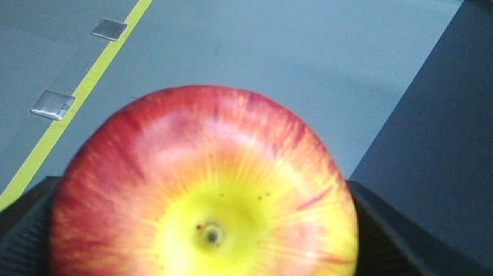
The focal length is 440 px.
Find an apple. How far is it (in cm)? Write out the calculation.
Location: (204, 213)
Opposite edges: (52, 207), (353, 207)
Size in pixels = 353 - 52 = 301 px
Actual size ≈ 7.2 cm
Distance = focal length · actual size / size in pixels = 440 · 7.2 / 301 = 10.5 cm
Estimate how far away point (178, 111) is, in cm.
10.6
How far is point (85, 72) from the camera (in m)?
1.737
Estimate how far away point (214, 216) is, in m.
0.098
